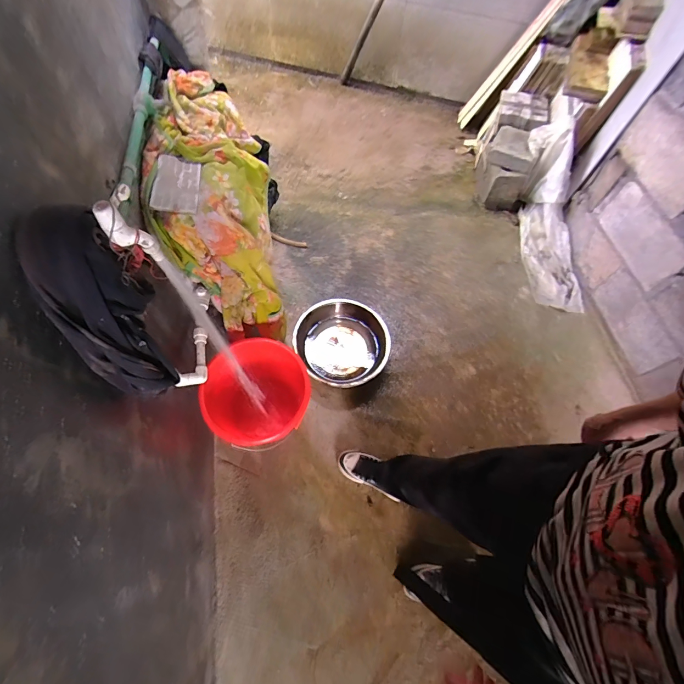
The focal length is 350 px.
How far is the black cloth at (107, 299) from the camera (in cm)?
52.1
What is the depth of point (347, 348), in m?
1.27
